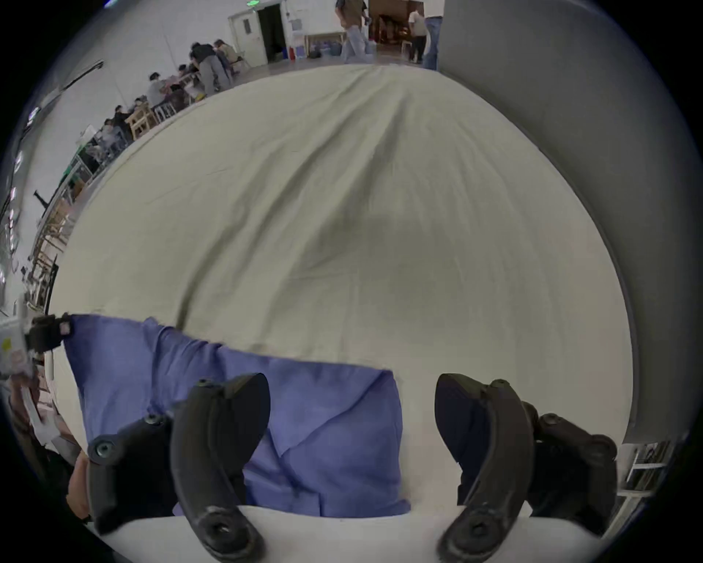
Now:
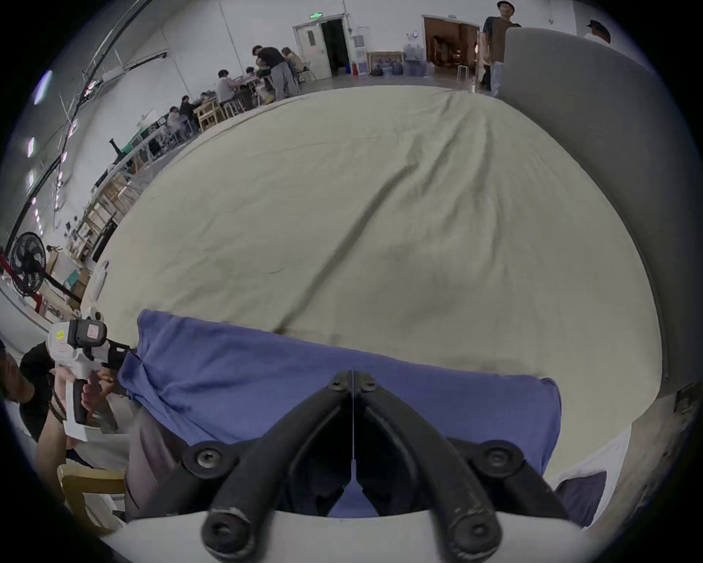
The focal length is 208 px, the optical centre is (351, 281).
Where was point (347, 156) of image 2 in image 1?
[175, 219]
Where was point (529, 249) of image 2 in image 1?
[398, 385]
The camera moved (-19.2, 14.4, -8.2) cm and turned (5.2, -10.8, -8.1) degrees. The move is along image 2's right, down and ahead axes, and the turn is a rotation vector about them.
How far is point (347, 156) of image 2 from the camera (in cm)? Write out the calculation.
Same point in image 1: (175, 219)
Lens distortion: too large to triangulate
Depth by eye ~ 36.2 cm
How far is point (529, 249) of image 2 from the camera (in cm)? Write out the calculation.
Same point in image 1: (398, 385)
Lens distortion: too large to triangulate
Depth by eye ~ 21.3 cm
